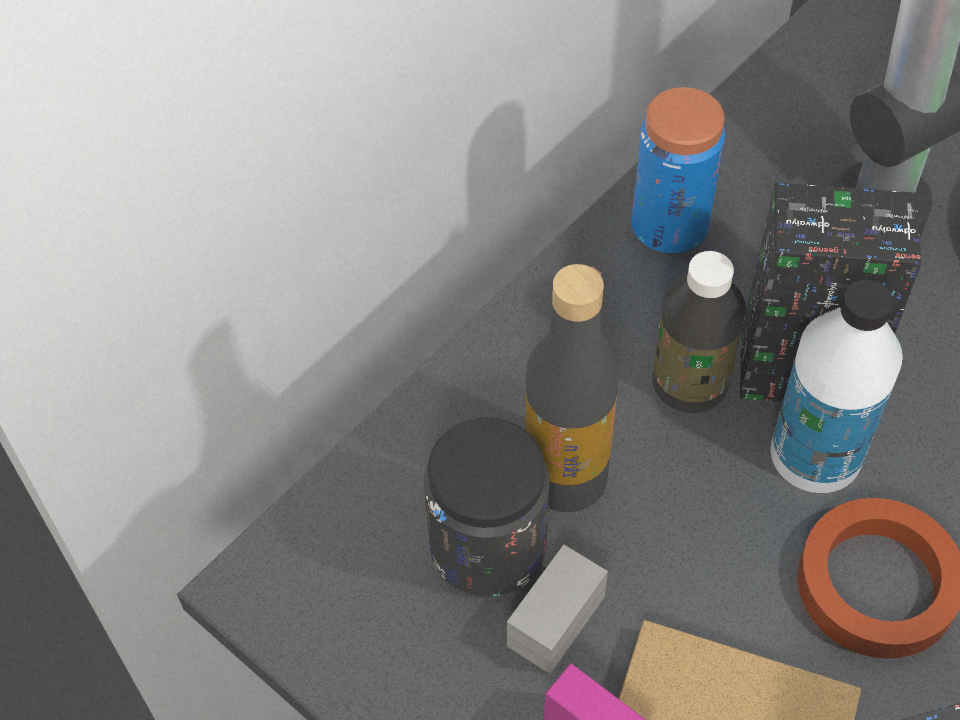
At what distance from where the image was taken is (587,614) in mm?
1003

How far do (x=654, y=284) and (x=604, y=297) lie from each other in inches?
1.64

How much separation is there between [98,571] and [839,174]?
680 mm

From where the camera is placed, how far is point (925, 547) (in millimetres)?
1023

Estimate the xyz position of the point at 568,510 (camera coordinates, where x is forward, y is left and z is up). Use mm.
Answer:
(1059, -63, -107)

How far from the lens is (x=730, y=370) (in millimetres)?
1080

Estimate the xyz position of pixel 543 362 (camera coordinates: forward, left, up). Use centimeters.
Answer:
(93.8, -4.0, -0.2)

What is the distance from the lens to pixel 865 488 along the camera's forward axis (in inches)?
42.03

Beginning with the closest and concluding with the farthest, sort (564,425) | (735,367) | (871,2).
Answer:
(564,425)
(735,367)
(871,2)

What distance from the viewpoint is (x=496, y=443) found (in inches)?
37.82

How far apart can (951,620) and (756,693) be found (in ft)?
0.463

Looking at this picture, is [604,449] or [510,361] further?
[510,361]

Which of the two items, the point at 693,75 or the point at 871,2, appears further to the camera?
the point at 693,75

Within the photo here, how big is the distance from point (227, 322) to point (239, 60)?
0.244 meters

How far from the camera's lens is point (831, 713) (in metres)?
0.954

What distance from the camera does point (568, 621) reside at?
3.185 feet

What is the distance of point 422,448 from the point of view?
3.582ft
